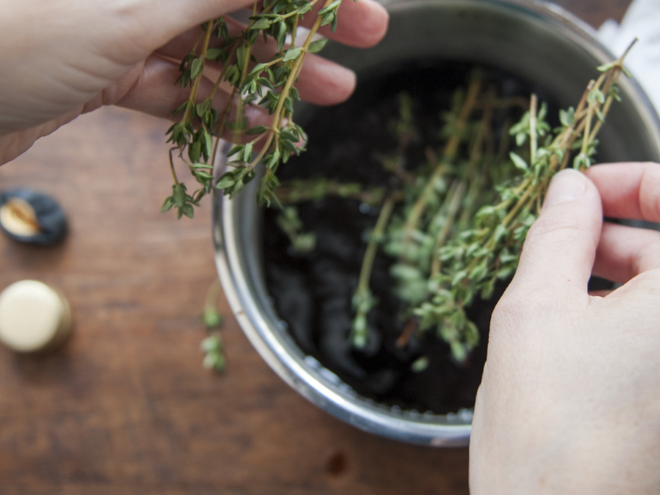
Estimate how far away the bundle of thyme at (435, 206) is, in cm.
61.1
